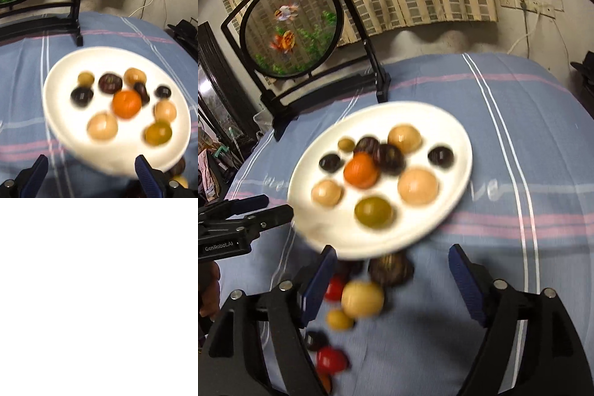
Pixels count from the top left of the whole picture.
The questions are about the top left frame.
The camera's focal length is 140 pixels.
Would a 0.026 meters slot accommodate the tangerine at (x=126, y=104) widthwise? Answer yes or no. No
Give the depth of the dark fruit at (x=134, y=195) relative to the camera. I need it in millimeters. Approx. 144 millimeters
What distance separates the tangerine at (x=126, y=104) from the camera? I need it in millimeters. Approx. 188 millimeters
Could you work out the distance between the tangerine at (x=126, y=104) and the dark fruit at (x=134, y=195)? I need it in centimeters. Approx. 12.4 centimeters
